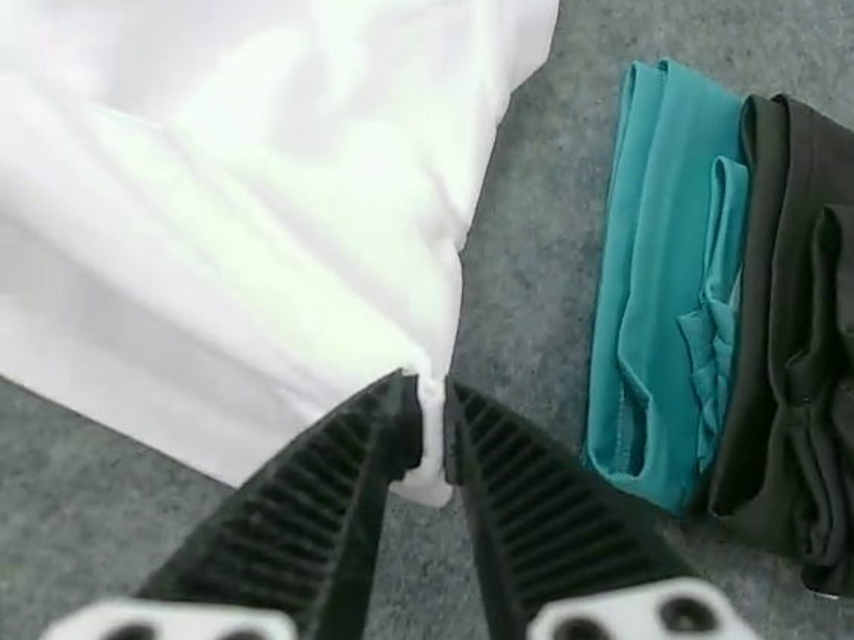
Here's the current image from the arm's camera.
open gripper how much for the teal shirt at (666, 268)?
4.5 cm

